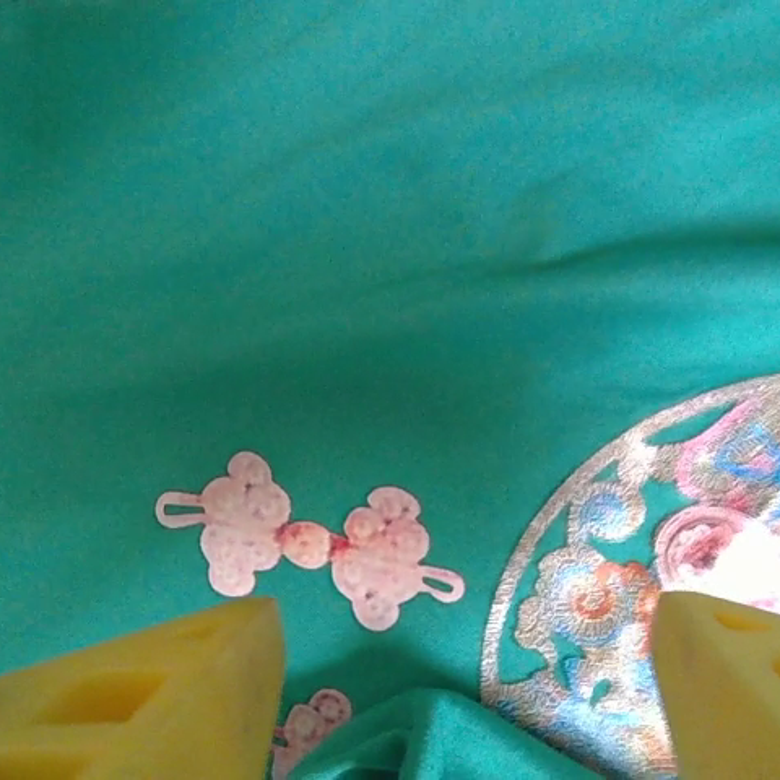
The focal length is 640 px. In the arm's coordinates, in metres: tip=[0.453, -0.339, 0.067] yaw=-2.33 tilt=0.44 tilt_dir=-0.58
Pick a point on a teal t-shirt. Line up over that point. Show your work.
Teal t-shirt: at (441, 259)
Spot straight below the gripper: (481, 550)
Gap right in the image ≈ -0.008 m
Gap up in the image ≈ 0.060 m
Image right, in the arm's axes = (cos(yaw), sin(yaw)) = (cos(-2.33), sin(-2.33)) = (-0.688, -0.725)
Image up, in the arm's axes = (-sin(yaw), cos(yaw)) = (0.725, -0.688)
Move = gap right × image right + gap up × image up = -0.008 × (-0.688, -0.725) + 0.060 × (0.725, -0.688) = (0.049, -0.035) m
New position = tip + move = (0.453, -0.339) + (0.049, -0.035) = (0.502, -0.374) m
Distance to move = √(0.049² + (-0.035)²) = 0.060 m
Already lined up (within 0.02 m)? 0.060 ≥ 0.02, so no
